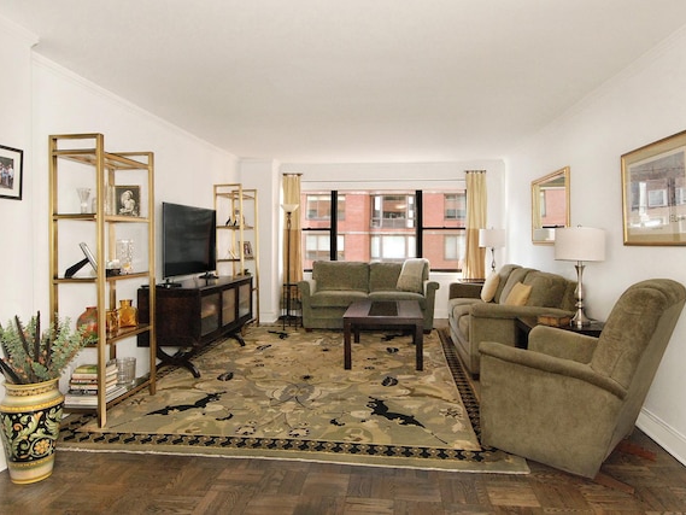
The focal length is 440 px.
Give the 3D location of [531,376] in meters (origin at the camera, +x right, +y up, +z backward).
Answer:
(1.04, -0.66, -2.44)

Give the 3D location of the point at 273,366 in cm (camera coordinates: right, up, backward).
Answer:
(-71, -110, -447)

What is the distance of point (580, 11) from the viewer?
2408 mm

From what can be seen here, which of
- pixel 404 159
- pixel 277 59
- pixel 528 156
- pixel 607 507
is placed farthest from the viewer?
pixel 404 159

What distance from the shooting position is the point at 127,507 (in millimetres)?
2121

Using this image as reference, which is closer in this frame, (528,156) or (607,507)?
(607,507)

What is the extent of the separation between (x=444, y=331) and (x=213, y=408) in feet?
12.0

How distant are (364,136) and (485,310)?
2.56 m

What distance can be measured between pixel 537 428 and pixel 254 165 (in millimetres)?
5625

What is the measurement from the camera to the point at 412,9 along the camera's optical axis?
2369mm

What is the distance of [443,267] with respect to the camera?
7.28m

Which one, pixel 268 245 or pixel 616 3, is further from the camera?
pixel 268 245

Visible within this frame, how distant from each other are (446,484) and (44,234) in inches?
118

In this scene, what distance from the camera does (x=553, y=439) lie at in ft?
7.84

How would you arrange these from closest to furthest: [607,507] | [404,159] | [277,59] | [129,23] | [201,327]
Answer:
[607,507], [129,23], [277,59], [201,327], [404,159]

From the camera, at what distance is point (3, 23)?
8.18 ft

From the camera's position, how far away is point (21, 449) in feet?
7.61

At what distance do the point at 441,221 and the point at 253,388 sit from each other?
179 inches

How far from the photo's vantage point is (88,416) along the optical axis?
10.6 ft

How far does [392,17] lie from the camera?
96.7 inches

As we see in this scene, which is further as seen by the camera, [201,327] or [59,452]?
[201,327]

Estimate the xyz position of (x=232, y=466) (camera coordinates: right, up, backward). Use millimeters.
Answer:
(-635, -1193, -2531)

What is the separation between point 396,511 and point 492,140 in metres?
4.62
